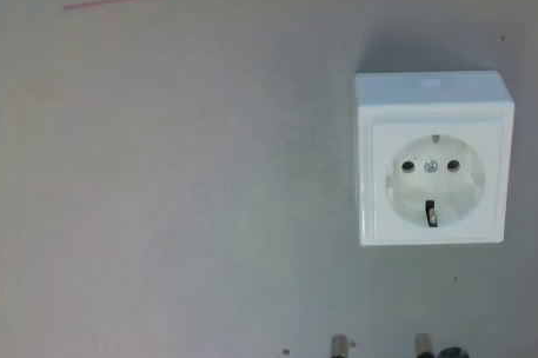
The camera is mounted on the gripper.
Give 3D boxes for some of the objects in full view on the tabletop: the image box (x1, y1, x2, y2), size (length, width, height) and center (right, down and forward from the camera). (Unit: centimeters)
1. white power socket: [356, 71, 514, 245], [6.1, 5.9, 5.2], [6.8, -1.1, 30.0] cm

